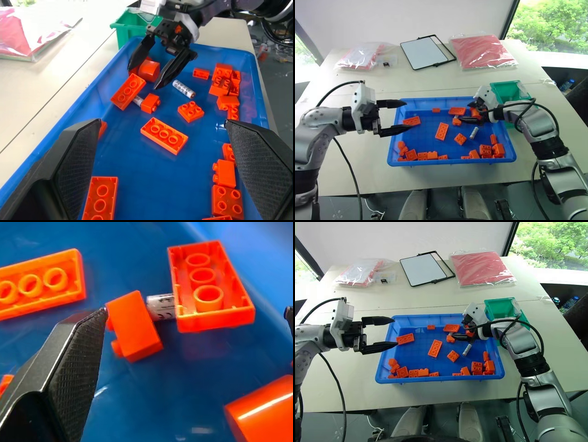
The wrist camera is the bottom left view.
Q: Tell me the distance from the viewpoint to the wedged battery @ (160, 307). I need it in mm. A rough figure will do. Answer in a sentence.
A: From where the picture was taken, the wedged battery @ (160, 307) is about 138 mm away.
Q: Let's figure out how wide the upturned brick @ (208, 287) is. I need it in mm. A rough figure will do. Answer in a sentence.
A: The physical width of the upturned brick @ (208, 287) comes out to 33 mm.
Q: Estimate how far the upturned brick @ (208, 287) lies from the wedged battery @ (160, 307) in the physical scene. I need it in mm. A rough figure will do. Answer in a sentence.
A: The distance from the wedged battery @ (160, 307) to the upturned brick @ (208, 287) is 29 mm.
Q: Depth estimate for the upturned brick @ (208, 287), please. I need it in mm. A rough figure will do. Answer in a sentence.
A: In camera coordinates, the upturned brick @ (208, 287) has a depth of 123 mm.
